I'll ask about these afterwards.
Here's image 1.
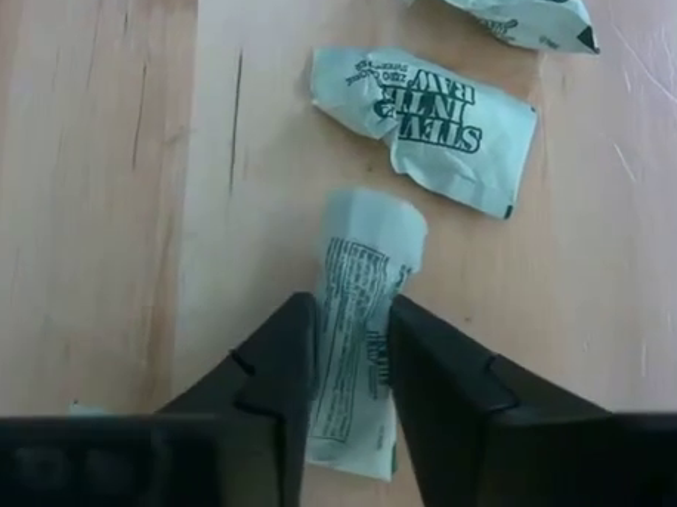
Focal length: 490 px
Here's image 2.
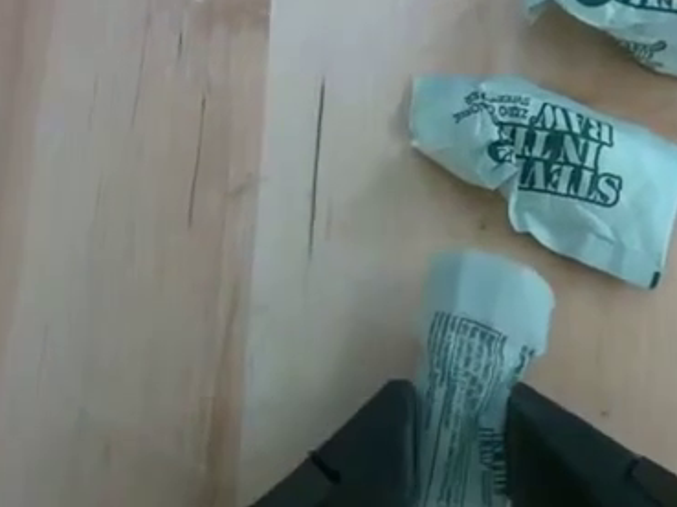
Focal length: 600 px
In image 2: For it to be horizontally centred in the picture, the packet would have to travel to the left.
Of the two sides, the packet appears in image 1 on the right.
